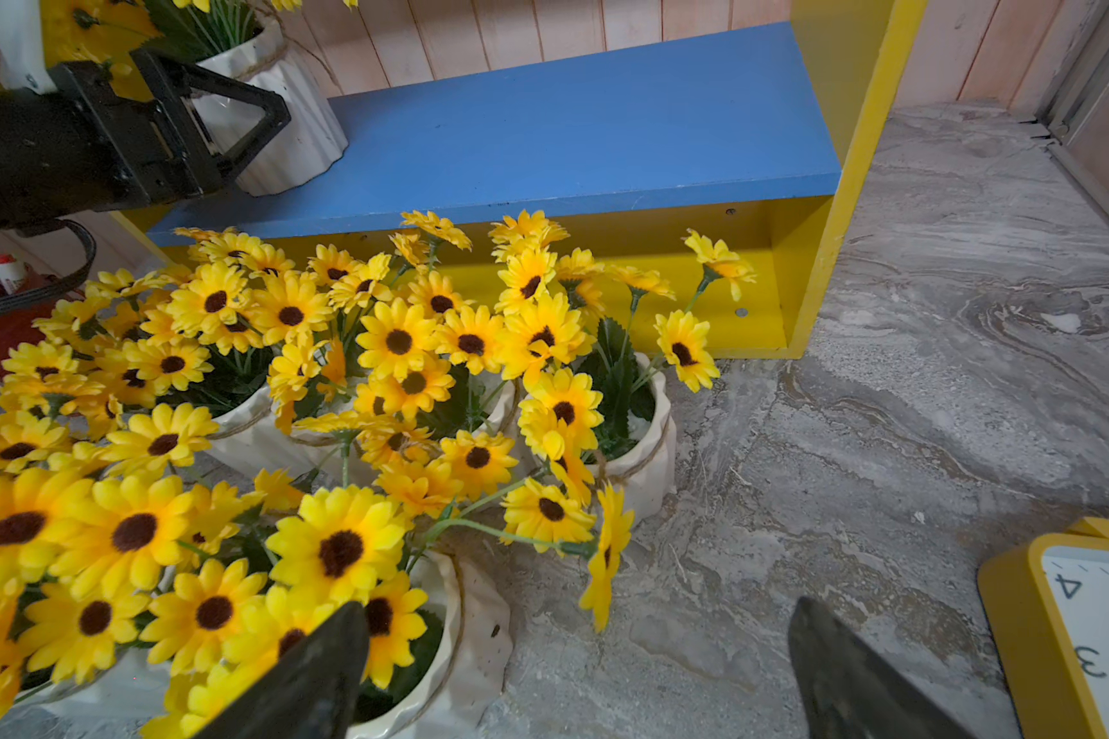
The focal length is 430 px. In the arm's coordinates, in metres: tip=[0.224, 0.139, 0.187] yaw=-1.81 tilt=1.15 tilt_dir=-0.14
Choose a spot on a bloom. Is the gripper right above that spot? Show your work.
Bloom: at (681, 332)
Spot straight below the gripper: (652, 699)
Gap right in the picture ≈ 0.035 m
Gap up in the picture ≈ 0.128 m
Picture right, in the arm's axes = (cos(yaw), sin(yaw)) = (cos(-1.81), sin(-1.81)) = (-0.237, -0.972)
Picture up, in the arm's axes = (-sin(yaw), cos(yaw)) = (0.972, -0.237)
Move = gap right · picture right + gap up · picture up = 0.035 · (-0.237, -0.972) + 0.128 · (0.972, -0.237) = (0.116, -0.064) m
New position = tip + move = (0.224, 0.139) + (0.116, -0.064) = (0.340, 0.075) m
Length of the move = √(0.116² + (-0.064)²) = 0.132 m
Lined up (within 0.02 m)? 0.132 ≥ 0.02, so no
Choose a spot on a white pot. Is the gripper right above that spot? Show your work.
White pot: at (308, 146)
Spot straight below the gripper: (652, 699)
Gap right in the picture ≈ -0.222 m
Gap up in the picture ≈ 0.319 m
Picture right, in the arm's axes = (cos(yaw), sin(yaw)) = (cos(-1.81), sin(-1.81)) = (-0.237, -0.972)
Picture up, in the arm's axes = (-sin(yaw), cos(yaw)) = (0.972, -0.237)
Move = gap right · picture right + gap up · picture up = -0.222 · (-0.237, -0.972) + 0.319 · (0.972, -0.237) = (0.363, 0.140) m
New position = tip + move = (0.224, 0.139) + (0.363, 0.140) = (0.587, 0.279) m
Length of the move = √(0.363² + 0.140²) = 0.389 m
Lined up (within 0.02 m)? 0.389 ≥ 0.02, so no
